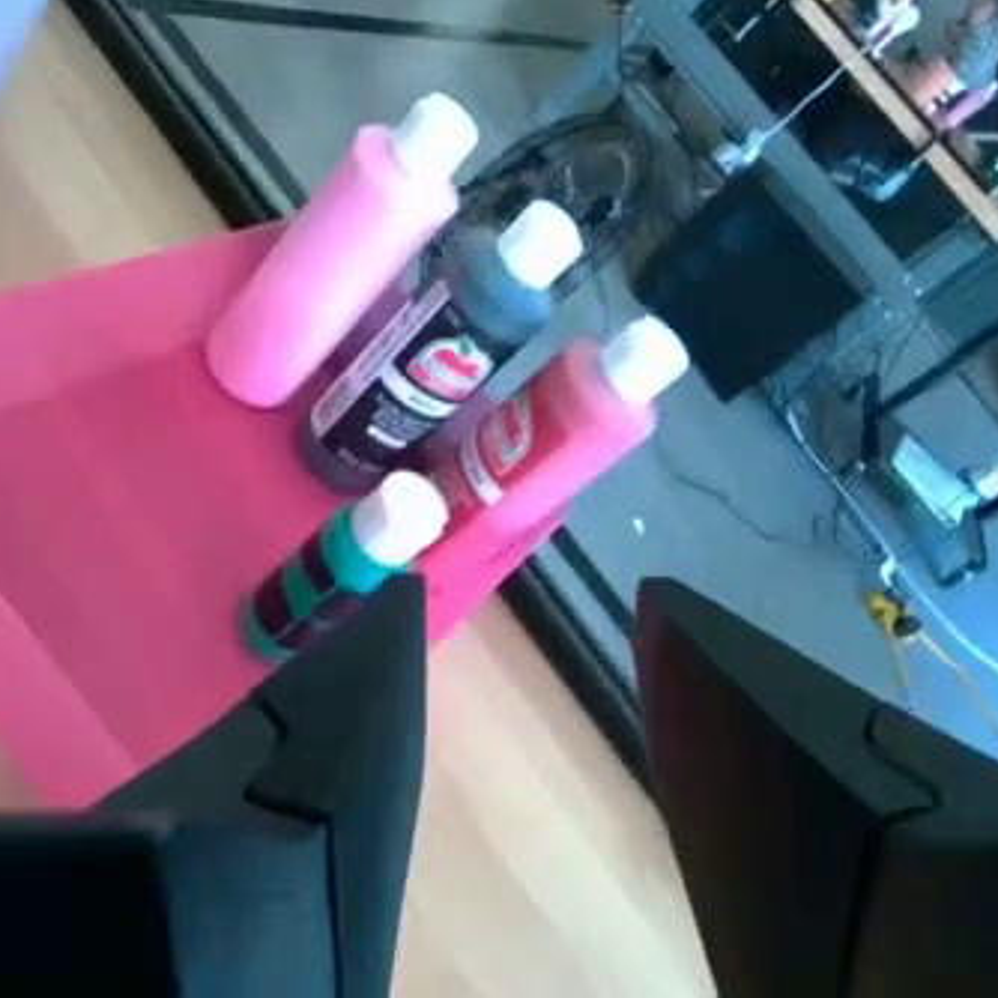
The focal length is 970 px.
**To move the pink tray @ <67, 500> to the centre of the picture, should it be slid right or left?
1. left
2. right**
2

**If you cut the picture in two and binned the half with the pink tray @ <67, 500>, which half, right or left, did you bin?
1. right
2. left**
2

